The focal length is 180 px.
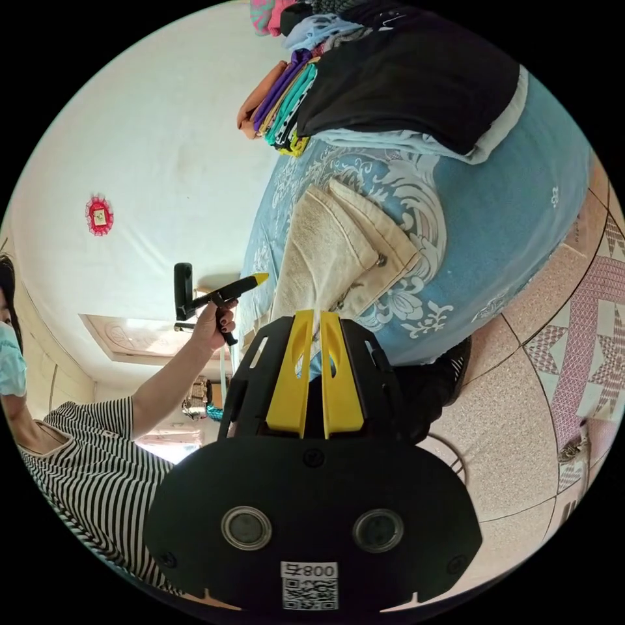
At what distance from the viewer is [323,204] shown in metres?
0.28

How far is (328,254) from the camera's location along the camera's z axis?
26.9 cm

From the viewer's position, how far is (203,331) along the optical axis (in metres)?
0.34

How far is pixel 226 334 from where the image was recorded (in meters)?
0.36
